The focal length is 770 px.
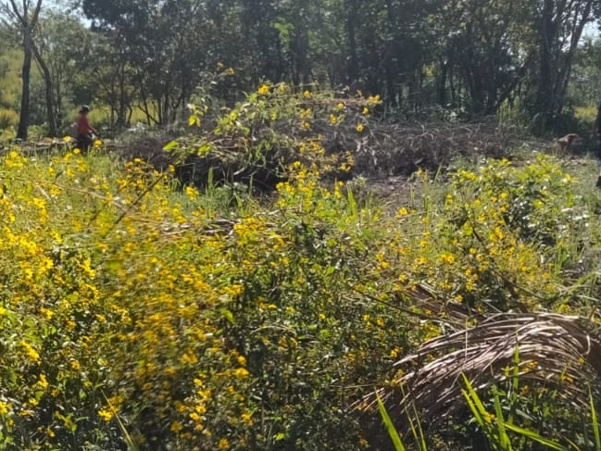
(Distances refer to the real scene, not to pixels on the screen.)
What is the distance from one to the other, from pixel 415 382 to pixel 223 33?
66.7 feet

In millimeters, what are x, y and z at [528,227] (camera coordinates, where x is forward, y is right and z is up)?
(5089, 1498, -10)

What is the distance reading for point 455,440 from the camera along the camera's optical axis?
300cm

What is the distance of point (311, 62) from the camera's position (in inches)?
834

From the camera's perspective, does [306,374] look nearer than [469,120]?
Yes

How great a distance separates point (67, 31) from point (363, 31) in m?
12.2

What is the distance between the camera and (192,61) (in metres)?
23.0

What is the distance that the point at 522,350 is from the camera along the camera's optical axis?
2.79 metres

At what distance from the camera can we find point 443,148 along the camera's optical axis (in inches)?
411

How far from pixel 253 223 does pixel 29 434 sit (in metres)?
1.24

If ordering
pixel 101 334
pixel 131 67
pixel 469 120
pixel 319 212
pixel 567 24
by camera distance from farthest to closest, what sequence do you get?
pixel 131 67 > pixel 567 24 > pixel 469 120 > pixel 319 212 > pixel 101 334

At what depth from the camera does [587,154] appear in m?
12.2

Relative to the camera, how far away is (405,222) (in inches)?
190

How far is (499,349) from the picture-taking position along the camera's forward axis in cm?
280

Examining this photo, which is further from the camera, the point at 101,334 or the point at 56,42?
the point at 56,42

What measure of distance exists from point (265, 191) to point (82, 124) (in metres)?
4.51

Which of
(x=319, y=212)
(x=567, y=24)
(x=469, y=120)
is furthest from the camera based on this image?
(x=567, y=24)

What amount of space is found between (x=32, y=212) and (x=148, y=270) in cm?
142

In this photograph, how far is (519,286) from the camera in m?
3.71

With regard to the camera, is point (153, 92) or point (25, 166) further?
point (153, 92)

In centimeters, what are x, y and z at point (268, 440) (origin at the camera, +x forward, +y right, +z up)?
(255, -11, -71)

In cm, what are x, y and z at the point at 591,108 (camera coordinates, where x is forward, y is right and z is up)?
(2709, 1020, 411)

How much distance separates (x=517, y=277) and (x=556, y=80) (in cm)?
1623
